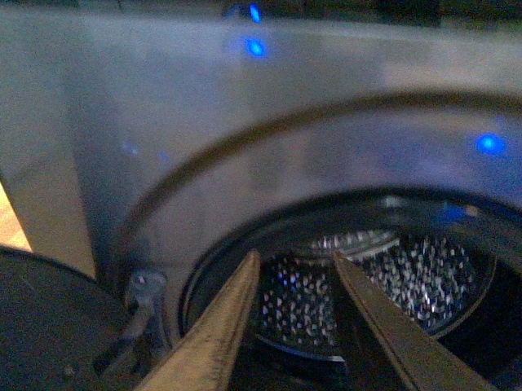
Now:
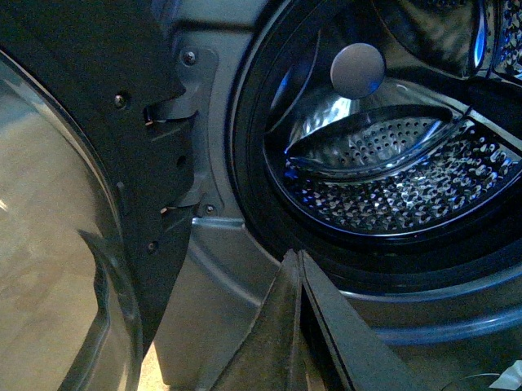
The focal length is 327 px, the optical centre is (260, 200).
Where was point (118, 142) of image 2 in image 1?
out of view
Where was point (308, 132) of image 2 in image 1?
hidden
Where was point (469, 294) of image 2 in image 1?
out of view
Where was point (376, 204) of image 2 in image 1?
hidden
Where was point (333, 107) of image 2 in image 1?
hidden
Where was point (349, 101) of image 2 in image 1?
hidden
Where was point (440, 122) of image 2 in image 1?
hidden
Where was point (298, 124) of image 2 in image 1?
hidden
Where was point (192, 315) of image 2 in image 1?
out of view
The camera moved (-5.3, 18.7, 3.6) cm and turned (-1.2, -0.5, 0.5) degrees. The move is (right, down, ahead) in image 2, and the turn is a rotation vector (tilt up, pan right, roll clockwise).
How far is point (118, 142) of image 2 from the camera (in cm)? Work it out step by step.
In image 1: out of view, so can't triangulate
Depth ≈ 20.6 cm
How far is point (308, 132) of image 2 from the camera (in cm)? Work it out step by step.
In image 1: hidden, so can't triangulate
Depth ≈ 75.6 cm
